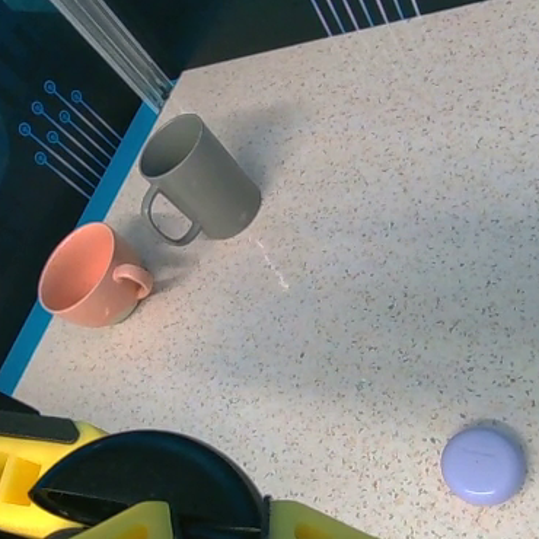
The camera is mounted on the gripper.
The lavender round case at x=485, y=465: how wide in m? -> About 0.047 m
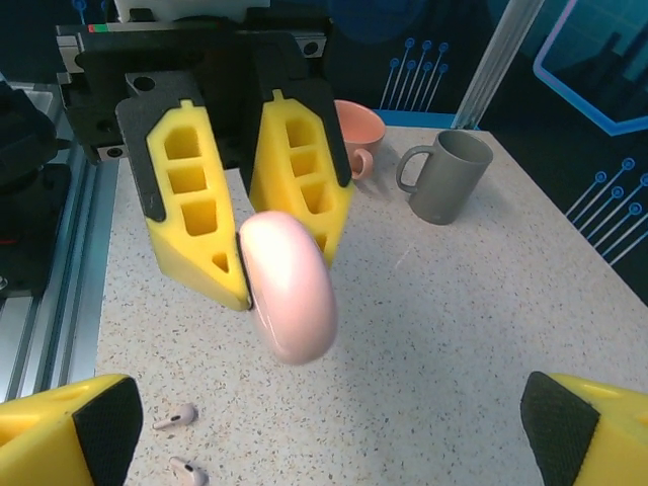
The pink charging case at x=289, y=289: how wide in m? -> About 0.024 m
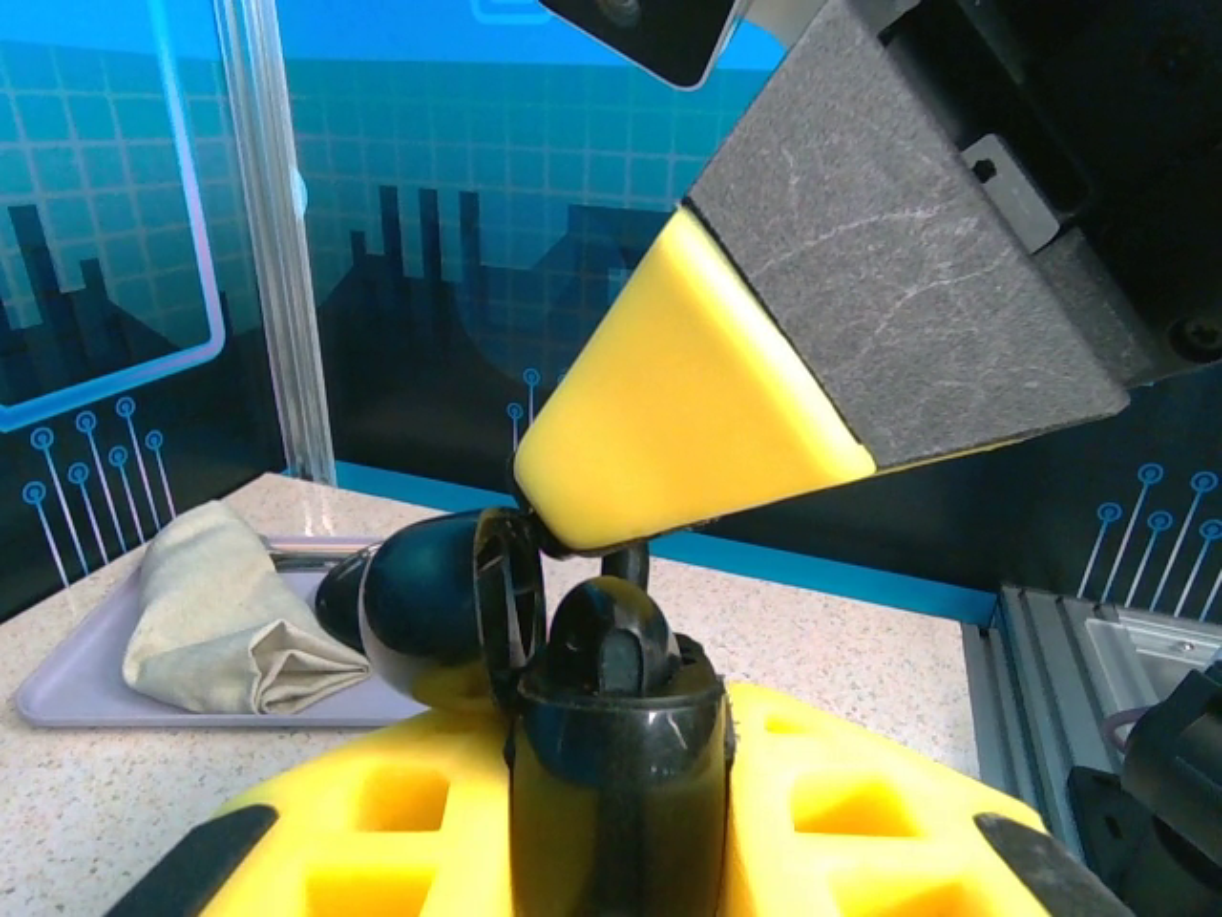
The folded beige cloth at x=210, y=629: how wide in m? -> About 0.130 m
